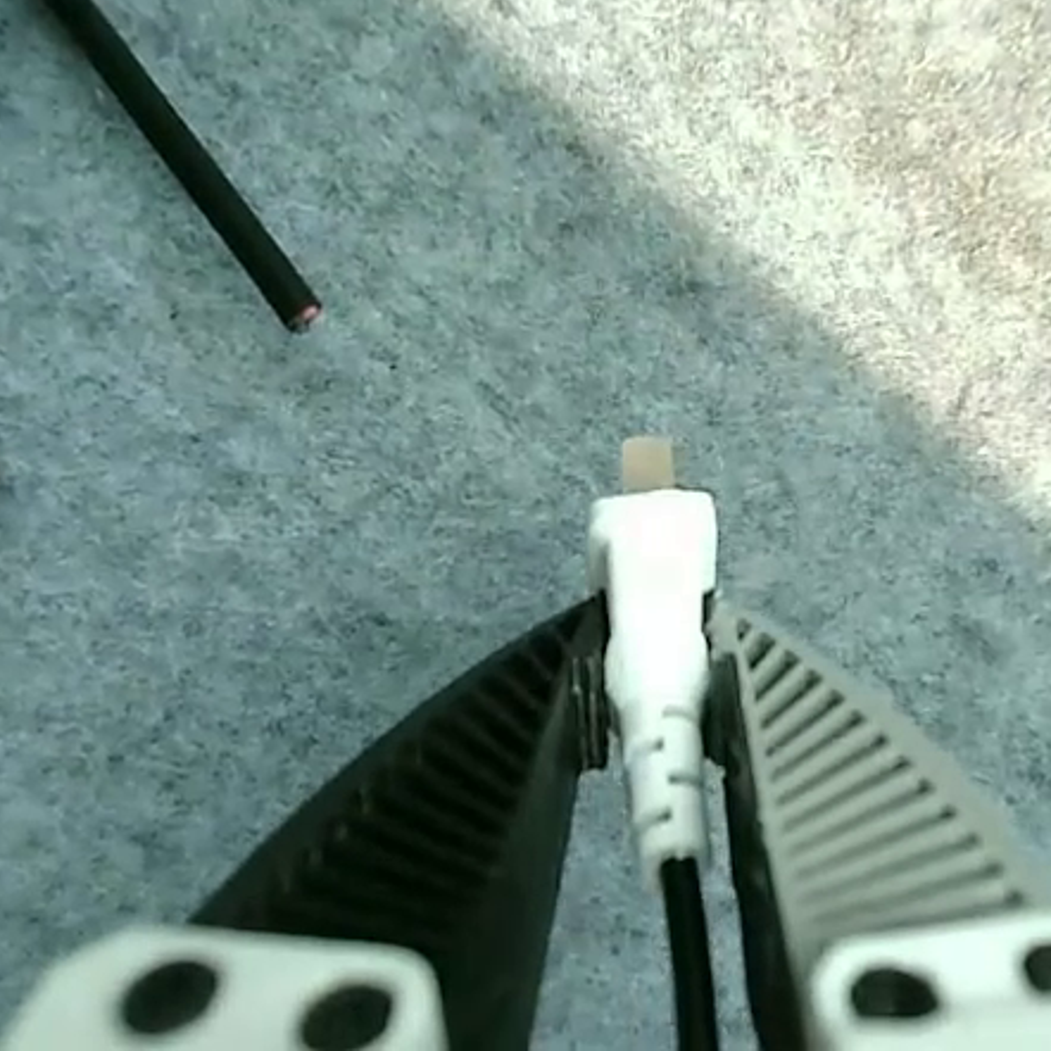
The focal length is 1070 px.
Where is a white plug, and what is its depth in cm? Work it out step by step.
Pixel: (650, 538)
Edge pixels: (653, 443), (653, 885)
Size in pixels = 885 − 443 = 442 px
Real size ≈ 5.2 cm
Depth = focal length × real size / size in pixels = 1070 × 5.2 / 442 = 12.6 cm
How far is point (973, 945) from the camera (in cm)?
7.6
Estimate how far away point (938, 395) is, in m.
0.181
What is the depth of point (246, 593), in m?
0.180
